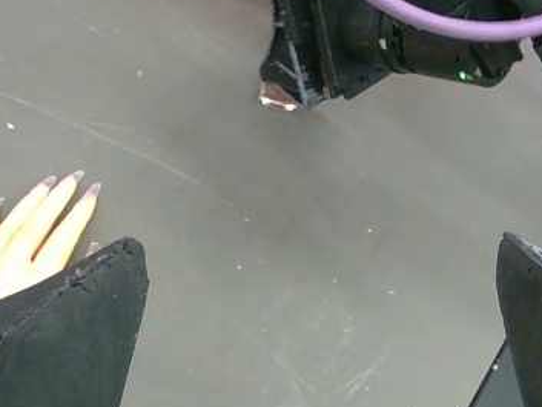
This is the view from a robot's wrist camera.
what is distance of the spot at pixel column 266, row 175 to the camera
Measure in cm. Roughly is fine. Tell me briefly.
Depth: 49 cm.

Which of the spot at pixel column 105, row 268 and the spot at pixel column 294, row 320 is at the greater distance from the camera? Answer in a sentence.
I'd go with the spot at pixel column 294, row 320.

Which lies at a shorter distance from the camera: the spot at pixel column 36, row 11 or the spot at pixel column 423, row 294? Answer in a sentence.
The closer one is the spot at pixel column 423, row 294.

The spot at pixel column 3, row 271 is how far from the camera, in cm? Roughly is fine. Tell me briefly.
About 39 cm from the camera.

